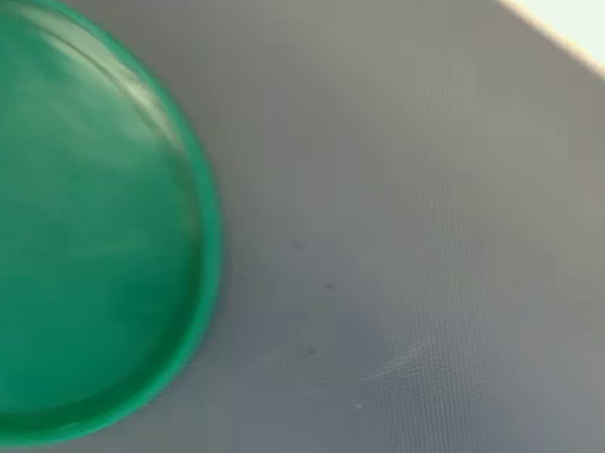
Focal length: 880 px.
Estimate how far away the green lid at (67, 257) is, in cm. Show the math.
Actual span ≈ 8.1 cm
Edges: (67, 8), (67, 439)
Span in pixels = 439 − 8 = 431 px
Distance from the camera = focal length × actual span / span in pixels = 880 × 8.1 / 431 = 16.5 cm
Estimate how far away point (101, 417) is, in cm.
17.6
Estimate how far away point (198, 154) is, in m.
0.165
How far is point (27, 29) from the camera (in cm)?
15.9
